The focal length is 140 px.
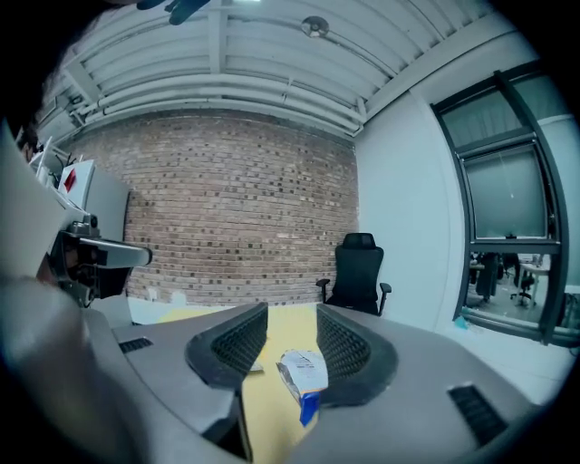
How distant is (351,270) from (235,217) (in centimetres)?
130.7

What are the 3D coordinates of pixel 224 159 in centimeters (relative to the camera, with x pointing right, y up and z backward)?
(-66.1, 78.8, -118.5)

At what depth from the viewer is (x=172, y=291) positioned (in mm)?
1021

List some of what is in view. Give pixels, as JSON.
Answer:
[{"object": "packet", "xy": [304, 367]}]

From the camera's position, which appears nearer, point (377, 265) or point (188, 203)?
point (188, 203)

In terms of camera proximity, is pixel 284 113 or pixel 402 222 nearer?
pixel 402 222

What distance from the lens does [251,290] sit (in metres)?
1.261

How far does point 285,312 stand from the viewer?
527 millimetres

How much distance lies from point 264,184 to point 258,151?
382mm

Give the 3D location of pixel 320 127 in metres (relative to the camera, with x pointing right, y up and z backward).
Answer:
(0.405, 1.487, -1.531)

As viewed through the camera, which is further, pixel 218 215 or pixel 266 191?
pixel 266 191

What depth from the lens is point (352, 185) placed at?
1658 mm

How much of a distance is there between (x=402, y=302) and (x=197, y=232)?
6.651ft

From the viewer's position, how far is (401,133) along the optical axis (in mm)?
1009

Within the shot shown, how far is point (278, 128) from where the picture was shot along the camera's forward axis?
1361 millimetres

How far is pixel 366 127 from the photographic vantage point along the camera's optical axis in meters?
1.453

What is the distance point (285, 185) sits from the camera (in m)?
1.380

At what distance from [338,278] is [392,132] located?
1793 millimetres
